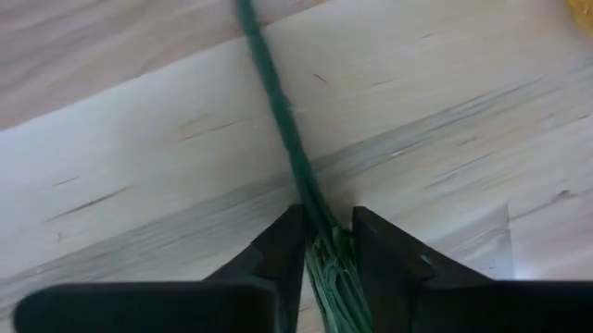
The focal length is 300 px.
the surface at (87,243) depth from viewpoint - 0.099 m
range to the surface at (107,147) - 0.088 m
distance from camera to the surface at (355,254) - 0.102 m
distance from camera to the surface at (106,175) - 0.091 m
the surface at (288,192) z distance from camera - 0.100 m
